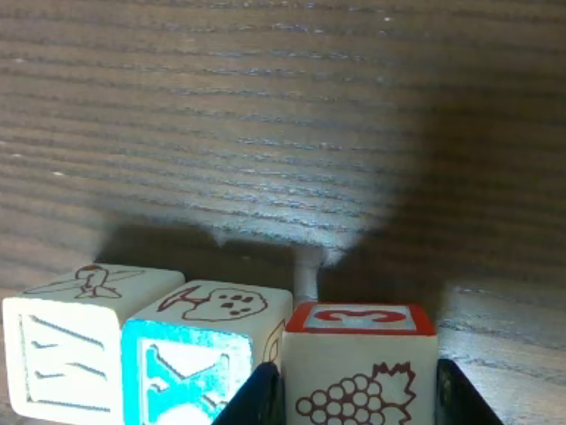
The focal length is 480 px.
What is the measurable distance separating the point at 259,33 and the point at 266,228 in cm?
4.9

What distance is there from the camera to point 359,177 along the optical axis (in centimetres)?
11.8

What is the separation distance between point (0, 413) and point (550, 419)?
0.167 meters

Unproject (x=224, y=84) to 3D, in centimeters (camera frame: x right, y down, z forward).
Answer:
(-1.4, -3.2, 12.5)

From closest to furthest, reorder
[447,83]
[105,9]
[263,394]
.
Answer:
[263,394], [447,83], [105,9]

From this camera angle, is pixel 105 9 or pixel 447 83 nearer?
pixel 447 83

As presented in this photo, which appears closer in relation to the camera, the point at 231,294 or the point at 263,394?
the point at 263,394

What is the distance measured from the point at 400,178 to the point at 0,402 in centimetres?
14.6

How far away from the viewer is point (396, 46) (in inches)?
4.35

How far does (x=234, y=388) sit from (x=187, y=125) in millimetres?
67

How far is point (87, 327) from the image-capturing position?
0.112 m

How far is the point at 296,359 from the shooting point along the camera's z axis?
0.290 feet

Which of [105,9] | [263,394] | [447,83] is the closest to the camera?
[263,394]

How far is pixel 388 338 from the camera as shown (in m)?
0.085

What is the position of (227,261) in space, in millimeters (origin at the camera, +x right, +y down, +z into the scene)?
(-15, 13, 132)

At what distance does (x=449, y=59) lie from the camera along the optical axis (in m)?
0.107

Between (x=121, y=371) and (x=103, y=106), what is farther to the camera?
(x=103, y=106)

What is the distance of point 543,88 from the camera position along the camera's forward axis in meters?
0.102

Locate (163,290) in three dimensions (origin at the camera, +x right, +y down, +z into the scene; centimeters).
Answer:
(-3.0, 2.0, 12.5)

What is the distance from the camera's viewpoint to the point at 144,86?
0.433 ft

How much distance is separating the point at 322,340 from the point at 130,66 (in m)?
0.089

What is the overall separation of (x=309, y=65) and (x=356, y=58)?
1.2cm

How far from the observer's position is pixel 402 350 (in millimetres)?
84
